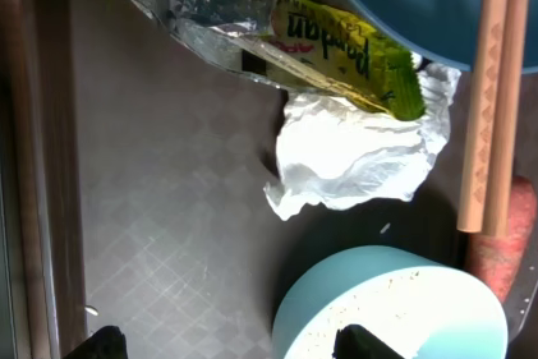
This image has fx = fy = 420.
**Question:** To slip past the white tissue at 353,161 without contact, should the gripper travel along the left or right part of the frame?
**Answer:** left

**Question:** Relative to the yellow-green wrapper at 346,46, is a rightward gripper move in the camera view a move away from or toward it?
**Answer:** toward

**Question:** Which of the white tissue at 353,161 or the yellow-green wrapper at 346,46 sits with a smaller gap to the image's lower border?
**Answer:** the white tissue

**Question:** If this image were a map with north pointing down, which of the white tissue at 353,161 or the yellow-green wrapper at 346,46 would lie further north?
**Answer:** the white tissue

